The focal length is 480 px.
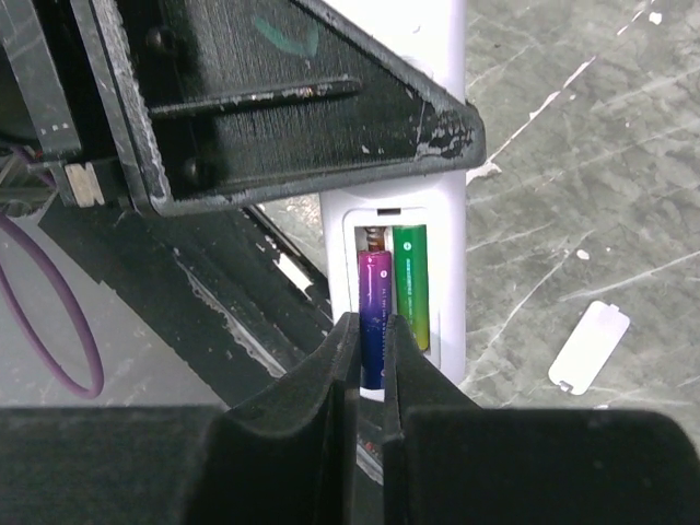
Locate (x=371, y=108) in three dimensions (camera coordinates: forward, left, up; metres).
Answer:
(0.118, -0.006, 0.038)

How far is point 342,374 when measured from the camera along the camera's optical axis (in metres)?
0.09

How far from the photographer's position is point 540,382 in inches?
12.14

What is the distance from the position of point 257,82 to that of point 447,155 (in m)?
0.05

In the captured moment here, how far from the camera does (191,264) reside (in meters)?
0.35

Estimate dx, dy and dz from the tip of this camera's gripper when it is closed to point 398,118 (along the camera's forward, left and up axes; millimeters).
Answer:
(-31, -4, 54)

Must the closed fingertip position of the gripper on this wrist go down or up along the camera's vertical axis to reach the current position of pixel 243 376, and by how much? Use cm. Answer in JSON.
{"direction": "down", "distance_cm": 6.6}

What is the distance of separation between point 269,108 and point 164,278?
27.0 cm

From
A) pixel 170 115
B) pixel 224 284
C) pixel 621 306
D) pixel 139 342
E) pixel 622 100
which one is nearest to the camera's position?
pixel 170 115

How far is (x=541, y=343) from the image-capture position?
0.998 feet

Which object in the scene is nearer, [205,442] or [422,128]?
[205,442]

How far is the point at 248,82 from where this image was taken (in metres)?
0.12

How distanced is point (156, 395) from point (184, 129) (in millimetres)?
314

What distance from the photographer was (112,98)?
109mm

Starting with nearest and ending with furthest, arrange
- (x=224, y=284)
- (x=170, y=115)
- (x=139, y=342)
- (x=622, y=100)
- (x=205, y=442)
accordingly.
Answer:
(x=205, y=442) → (x=170, y=115) → (x=622, y=100) → (x=224, y=284) → (x=139, y=342)

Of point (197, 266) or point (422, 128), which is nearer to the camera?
point (422, 128)

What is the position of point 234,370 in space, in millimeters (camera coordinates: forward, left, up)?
(359, 84, -79)

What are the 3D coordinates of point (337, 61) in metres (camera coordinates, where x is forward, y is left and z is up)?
(0.115, 0.003, 0.049)

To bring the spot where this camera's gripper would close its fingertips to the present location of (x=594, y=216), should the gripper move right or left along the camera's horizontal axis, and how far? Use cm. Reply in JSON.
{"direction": "right", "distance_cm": 14.4}

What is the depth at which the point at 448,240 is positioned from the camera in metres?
0.14

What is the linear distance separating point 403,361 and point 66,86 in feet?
0.31

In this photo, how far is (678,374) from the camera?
28.5cm

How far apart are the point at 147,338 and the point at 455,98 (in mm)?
329

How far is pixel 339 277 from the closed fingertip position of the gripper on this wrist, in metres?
0.02

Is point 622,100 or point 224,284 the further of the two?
point 224,284

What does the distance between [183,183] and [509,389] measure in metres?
0.27

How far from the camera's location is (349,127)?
0.12 meters
